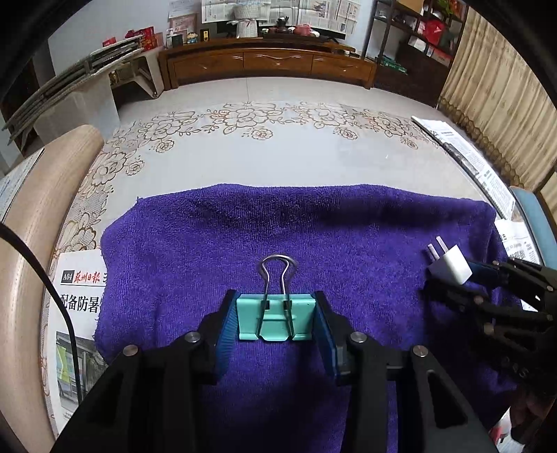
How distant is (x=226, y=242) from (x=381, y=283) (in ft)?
0.35

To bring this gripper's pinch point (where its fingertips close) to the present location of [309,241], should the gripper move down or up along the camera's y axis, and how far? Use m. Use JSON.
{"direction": "up", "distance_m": 0.035}

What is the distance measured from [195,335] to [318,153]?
0.20 metres

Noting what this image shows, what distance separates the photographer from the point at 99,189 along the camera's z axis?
174 mm

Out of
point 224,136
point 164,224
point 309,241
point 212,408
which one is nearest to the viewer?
point 212,408

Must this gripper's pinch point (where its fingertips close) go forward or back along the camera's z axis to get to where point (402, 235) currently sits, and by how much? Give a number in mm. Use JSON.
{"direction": "forward", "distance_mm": 22}

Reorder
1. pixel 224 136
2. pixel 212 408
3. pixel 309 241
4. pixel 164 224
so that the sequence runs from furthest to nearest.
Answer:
pixel 224 136
pixel 309 241
pixel 164 224
pixel 212 408

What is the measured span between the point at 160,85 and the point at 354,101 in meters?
1.51

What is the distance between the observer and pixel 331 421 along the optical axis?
0.292 feet

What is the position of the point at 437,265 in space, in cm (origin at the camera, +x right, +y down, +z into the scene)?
(12.4, 1.7, 12.9)

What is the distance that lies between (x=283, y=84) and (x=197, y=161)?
1568mm

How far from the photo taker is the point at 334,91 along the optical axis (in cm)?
129.5

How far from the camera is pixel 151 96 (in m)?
1.18

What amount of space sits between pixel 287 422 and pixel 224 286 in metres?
0.09

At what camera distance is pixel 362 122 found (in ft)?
0.85

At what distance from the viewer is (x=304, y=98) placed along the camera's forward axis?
1.18 meters

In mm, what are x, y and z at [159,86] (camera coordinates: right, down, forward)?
(-918, -1233, 1176)

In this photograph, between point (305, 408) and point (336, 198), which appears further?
point (336, 198)

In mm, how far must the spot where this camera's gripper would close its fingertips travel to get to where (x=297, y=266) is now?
25

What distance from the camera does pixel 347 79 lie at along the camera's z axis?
1.41 m

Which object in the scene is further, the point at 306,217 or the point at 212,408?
the point at 306,217

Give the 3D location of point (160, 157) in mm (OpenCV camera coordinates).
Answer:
(-125, -93, 197)

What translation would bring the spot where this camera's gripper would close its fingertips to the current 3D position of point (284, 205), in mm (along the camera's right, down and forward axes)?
(6, -58, 1)

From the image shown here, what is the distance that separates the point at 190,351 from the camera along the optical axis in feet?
0.21

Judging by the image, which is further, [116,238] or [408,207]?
[408,207]

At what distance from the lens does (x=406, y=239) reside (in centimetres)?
15.2
